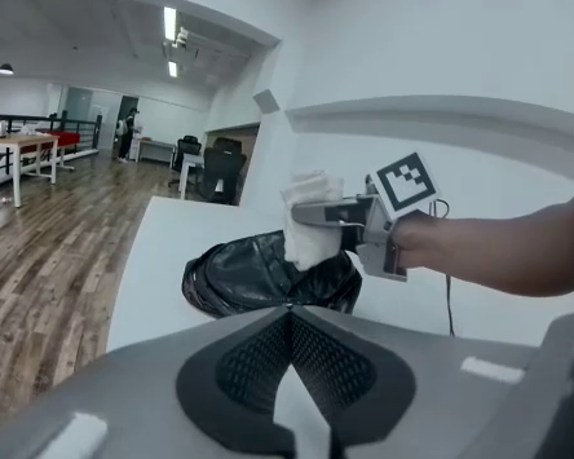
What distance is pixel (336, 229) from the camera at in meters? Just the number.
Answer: 0.280
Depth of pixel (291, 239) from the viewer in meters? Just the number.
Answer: 0.297
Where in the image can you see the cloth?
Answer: (309, 232)
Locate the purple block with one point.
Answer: not in view
